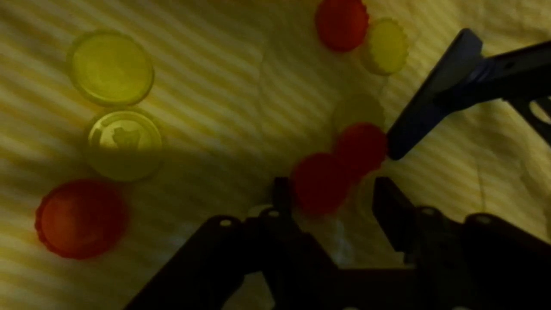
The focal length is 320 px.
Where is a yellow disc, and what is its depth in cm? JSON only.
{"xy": [108, 59], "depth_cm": 13.4}
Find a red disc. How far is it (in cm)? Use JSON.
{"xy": [81, 222], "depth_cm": 13.0}
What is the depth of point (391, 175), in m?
0.183
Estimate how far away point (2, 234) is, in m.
0.123
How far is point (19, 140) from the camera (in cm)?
12.6
